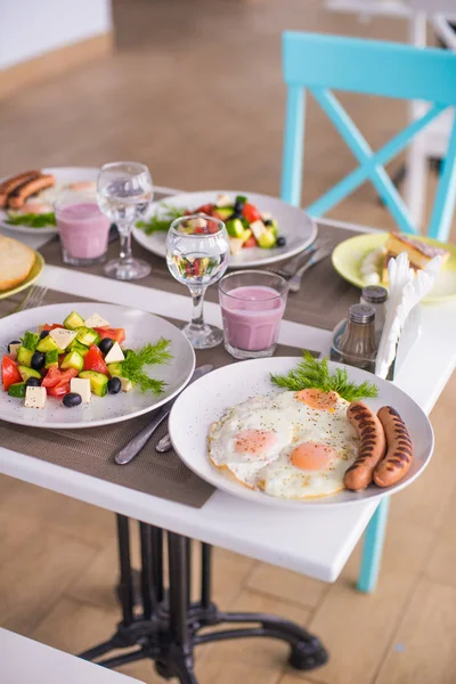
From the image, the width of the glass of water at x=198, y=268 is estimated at 0.06 meters.
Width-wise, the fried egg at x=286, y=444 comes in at 0.14 meters.
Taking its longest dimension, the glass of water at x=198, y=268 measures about 0.15 meters.
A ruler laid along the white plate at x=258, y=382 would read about 0.26 meters.
